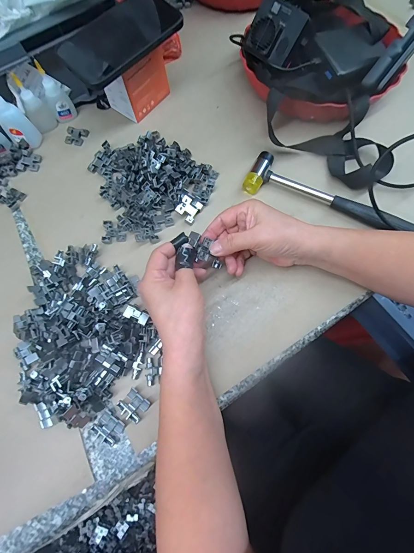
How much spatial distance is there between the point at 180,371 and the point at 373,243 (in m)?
0.244

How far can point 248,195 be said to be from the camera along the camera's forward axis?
0.403 meters

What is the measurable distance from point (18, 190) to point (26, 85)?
6.00 inches

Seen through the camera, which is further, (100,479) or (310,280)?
(310,280)

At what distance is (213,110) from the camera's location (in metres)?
0.463

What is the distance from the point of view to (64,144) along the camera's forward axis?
447 mm

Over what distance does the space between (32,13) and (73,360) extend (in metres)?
0.437

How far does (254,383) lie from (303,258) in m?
0.151

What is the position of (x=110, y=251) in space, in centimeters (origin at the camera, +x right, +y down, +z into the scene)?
(-12.9, -3.4, 37.7)

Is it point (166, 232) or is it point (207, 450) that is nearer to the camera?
point (207, 450)

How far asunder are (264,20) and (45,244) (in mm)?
454

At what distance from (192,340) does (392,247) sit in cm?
23.3

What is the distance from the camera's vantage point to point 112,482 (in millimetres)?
286

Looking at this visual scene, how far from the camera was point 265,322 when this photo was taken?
1.101 ft

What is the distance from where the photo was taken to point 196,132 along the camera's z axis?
1.464ft

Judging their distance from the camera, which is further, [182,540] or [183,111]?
[183,111]

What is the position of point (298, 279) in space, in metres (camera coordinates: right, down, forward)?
(0.115, 0.003, 0.351)

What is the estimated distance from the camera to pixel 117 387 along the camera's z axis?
0.318m

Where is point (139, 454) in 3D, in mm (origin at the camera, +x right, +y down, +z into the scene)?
(-71, 187, 295)

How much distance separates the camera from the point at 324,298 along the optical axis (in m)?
0.345

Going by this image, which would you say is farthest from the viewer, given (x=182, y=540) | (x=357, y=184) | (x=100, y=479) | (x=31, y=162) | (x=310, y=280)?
(x=31, y=162)

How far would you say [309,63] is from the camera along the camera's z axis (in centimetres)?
37.7

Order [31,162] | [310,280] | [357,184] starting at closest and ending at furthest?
[310,280]
[357,184]
[31,162]
